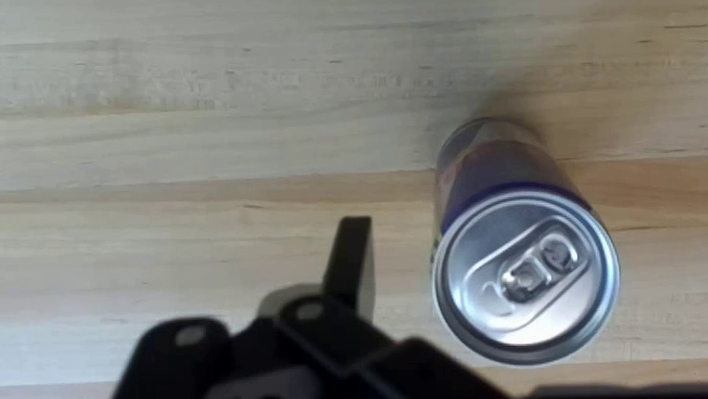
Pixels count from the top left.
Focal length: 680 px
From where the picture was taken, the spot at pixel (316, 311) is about 11.5 centimetres away.
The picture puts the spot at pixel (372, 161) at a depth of 31.8 centimetres.
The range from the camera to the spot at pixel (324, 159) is 32.0 centimetres.
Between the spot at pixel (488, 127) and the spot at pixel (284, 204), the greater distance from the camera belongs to the spot at pixel (284, 204).
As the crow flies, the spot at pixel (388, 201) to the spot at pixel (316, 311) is 20.9 centimetres.
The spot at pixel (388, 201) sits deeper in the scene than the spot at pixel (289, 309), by 20.5 centimetres.
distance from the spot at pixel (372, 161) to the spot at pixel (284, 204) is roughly 4.7 centimetres
